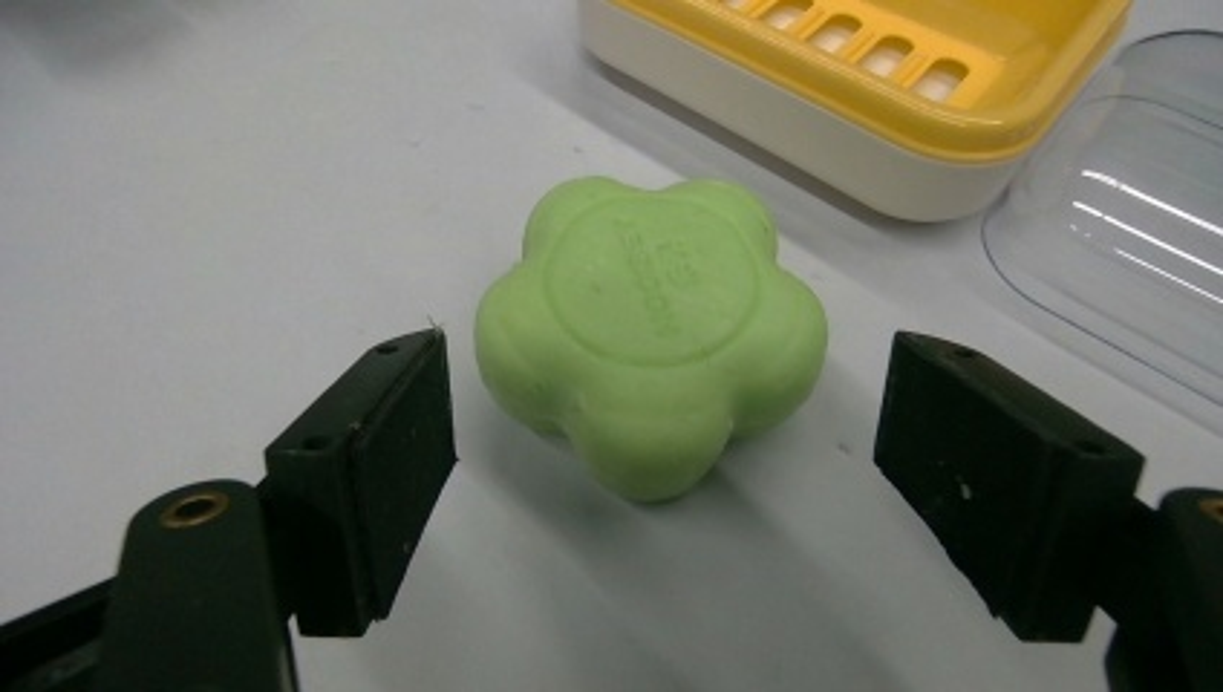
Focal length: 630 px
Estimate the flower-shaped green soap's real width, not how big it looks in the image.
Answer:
0.061 m
